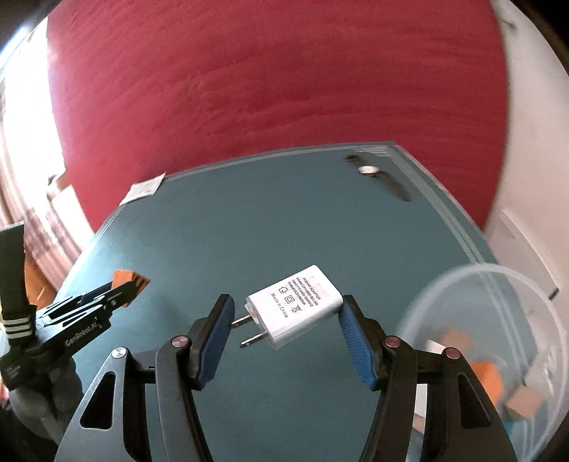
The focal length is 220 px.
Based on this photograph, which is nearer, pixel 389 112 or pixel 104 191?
pixel 389 112

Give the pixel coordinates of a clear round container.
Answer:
(498, 355)

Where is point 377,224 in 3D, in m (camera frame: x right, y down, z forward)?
(0.121, -0.023, 0.271)

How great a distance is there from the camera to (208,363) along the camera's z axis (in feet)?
0.237

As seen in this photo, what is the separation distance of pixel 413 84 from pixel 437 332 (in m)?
0.565

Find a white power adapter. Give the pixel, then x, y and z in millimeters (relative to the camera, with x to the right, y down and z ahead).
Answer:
[295, 311], at (5, 34, 103)

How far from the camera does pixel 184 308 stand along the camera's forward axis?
0.221 m

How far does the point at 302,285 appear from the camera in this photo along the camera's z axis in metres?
0.113

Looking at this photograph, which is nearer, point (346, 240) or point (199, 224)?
point (346, 240)

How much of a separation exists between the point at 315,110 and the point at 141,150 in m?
0.513

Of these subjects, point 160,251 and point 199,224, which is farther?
point 199,224

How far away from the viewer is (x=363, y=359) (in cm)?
7.3

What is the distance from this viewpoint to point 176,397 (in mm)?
48

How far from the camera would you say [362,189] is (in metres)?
0.338

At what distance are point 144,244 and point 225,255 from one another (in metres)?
0.178

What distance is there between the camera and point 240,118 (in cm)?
48.3

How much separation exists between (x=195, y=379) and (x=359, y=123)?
0.581 meters

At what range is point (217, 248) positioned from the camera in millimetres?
288

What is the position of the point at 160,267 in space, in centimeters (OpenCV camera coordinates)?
(-18.0, 3.8, 27.7)
